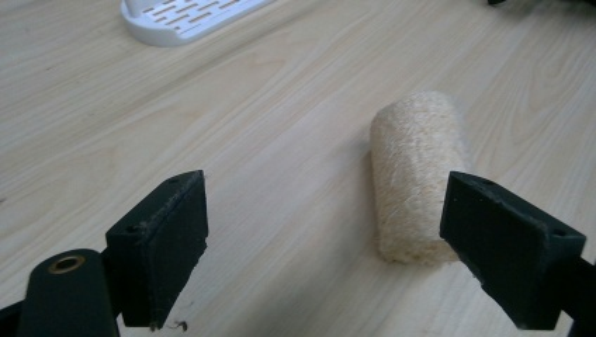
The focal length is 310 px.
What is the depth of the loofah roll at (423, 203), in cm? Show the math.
Real size ~ 8.4 cm
Edge pixels: (415, 94), (428, 263)
Size in the image = sqrt((428 - 415)**2 + (263 - 94)**2) = 169 px
Distance from the camera = focal length * real size / size in the image = 310 * 8.4 / 169 = 15.4 cm
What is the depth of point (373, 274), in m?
0.155
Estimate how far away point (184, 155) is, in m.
0.183
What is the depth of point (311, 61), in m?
0.238
